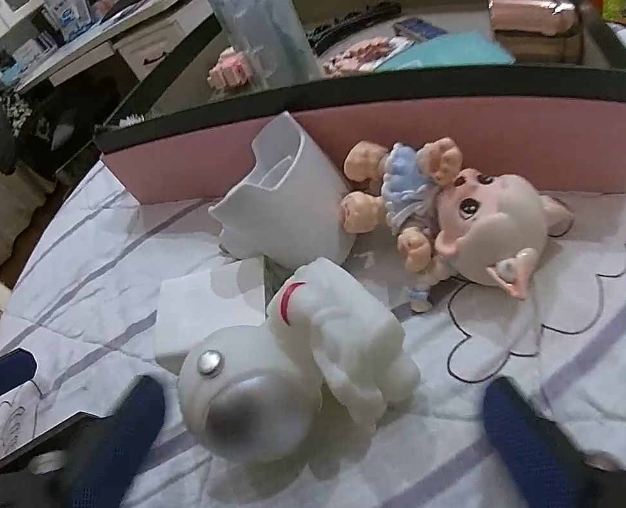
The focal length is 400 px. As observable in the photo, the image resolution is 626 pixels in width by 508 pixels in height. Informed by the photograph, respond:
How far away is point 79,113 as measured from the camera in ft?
5.11

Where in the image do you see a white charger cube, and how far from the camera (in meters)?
[208,312], 0.147 meters

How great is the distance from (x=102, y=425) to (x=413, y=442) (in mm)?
92

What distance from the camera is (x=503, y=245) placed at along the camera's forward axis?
11.4 cm

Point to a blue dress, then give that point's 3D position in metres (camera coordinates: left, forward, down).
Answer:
[406, 186], at (-0.032, 0.135, -0.024)

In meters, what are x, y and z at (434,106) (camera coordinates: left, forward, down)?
(-0.044, 0.134, -0.054)

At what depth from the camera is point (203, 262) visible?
0.627 feet

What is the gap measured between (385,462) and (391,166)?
100mm

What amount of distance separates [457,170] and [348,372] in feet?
0.24

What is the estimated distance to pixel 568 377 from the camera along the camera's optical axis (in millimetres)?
103

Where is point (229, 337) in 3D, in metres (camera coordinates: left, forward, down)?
(0.023, 0.104, 0.022)

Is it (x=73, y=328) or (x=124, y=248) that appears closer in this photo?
(x=73, y=328)

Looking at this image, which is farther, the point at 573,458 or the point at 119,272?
the point at 119,272

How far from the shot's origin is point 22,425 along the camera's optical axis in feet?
0.55

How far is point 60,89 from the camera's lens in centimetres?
143.4

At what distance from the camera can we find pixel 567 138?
0.12 metres

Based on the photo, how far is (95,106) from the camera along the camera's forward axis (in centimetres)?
160.4

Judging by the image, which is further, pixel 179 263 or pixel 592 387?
pixel 179 263

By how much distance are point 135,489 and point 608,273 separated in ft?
0.66
